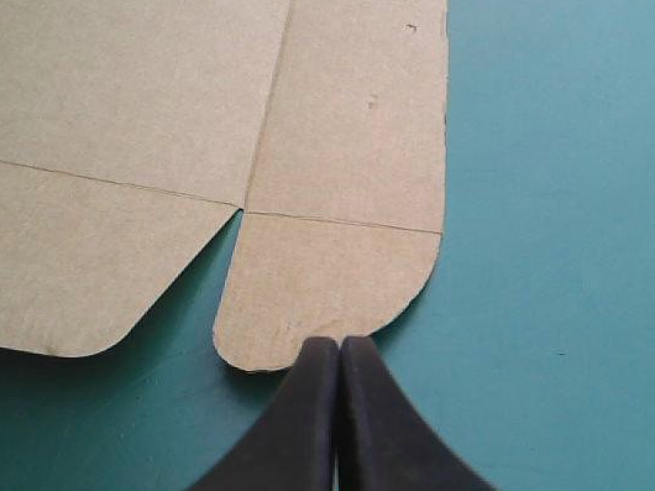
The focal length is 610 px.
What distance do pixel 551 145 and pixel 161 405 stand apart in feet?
0.759

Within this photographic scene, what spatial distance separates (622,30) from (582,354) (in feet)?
0.742

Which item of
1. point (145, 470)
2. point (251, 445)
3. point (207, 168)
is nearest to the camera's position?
point (251, 445)

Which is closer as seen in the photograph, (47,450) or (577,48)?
(47,450)

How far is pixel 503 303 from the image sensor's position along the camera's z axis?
271 mm

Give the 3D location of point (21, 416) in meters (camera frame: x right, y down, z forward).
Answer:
(-0.121, 0.067, 0.248)

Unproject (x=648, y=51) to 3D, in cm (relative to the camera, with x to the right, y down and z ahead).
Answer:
(19.3, -11.7, 36.5)

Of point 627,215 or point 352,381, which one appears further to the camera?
point 627,215

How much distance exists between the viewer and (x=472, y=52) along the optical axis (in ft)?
1.188

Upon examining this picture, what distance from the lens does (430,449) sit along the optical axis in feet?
0.266

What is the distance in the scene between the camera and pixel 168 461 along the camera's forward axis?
23.7 cm

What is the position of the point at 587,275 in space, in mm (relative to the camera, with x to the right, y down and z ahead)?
(119, 13, 280)

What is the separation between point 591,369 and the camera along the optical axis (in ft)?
0.837

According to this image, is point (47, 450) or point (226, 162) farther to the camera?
point (226, 162)

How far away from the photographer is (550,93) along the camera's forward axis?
34.4 centimetres

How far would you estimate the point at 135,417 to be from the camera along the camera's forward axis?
0.246 metres

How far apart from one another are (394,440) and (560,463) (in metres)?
0.180

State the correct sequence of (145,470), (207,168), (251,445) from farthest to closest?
(207,168)
(145,470)
(251,445)

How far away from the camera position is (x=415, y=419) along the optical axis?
0.293 ft

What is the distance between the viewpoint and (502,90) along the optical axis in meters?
0.345

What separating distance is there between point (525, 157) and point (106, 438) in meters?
0.237

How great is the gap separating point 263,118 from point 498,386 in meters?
0.182

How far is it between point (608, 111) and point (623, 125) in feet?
0.038
